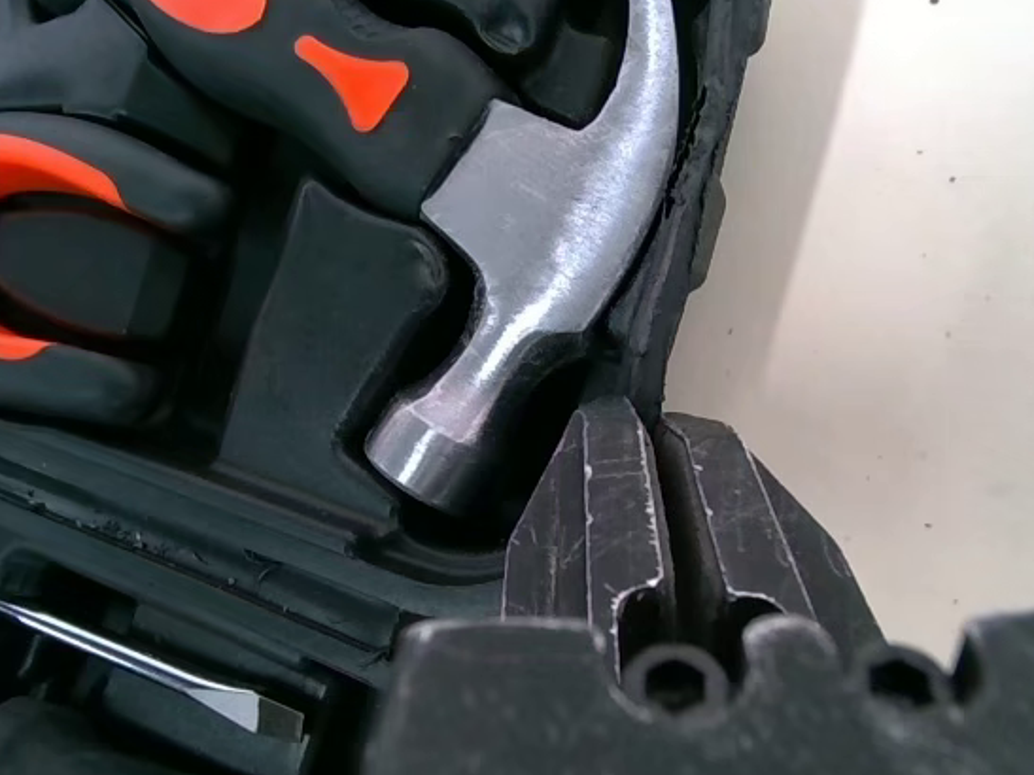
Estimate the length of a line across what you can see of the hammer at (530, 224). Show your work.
Physical size ≈ 3.3 cm
Edge pixels: (444, 178), (625, 274)
Apparent size = √((625 − 444)² + (274 − 178)²) = 205 px
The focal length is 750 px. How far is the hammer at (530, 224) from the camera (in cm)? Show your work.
Distance = focal length × physical size / apparent size = 750 × 3.3 / 205 = 12.1 cm
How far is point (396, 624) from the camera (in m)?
0.111
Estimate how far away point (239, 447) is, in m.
0.121
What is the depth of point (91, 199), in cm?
12.5
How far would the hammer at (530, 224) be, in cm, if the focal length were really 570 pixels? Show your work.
Distance = focal length × physical size / apparent size = 570 × 3.3 / 205 = 9.2 cm
